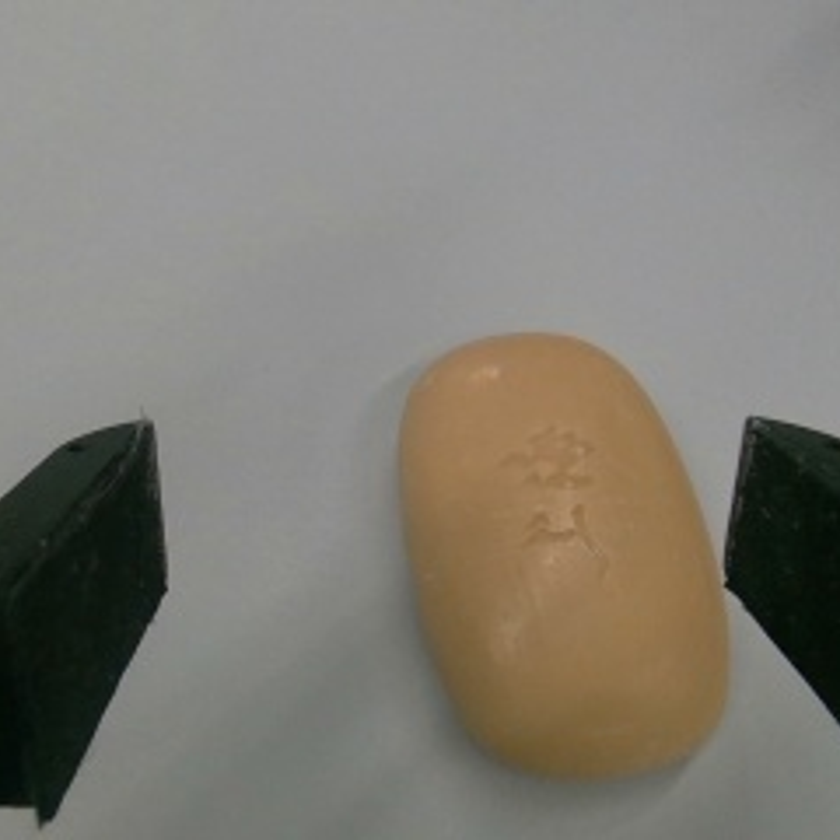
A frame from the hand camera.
the oval peach soap bar depth estimate ... 0.14 m.
object width the oval peach soap bar ... 0.05 m.
length estimate for the oval peach soap bar ... 0.09 m.
